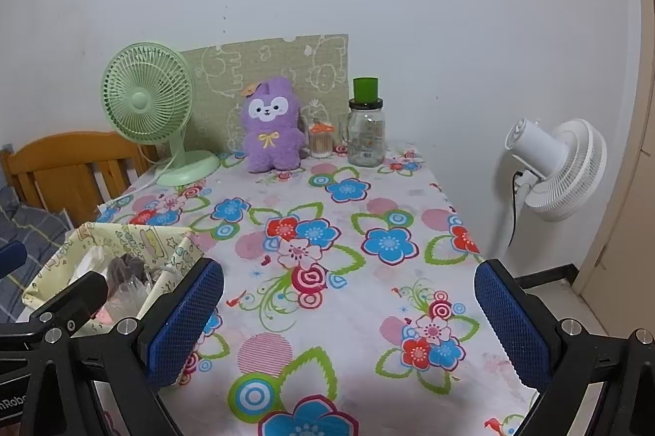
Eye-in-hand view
1. Please tell me the depth of the purple plush at (269, 111) as seen from the camera. I need it in cm. Number only.
64.1
2. Is the purple plush at (269, 111)'s width under 5.1 centimeters?
No
3. How far away from the viewer does the white fan at (565, 163) sit? I need it in cm. Number only.
60.7
4. Give the depth of the yellow patterned fabric basket at (159, 245) relative to the camera. I need it in cm. Number only.
30.3
5. How far away from the viewer does the green fan at (146, 85) sit? I need it in cm. Number only.
46.8
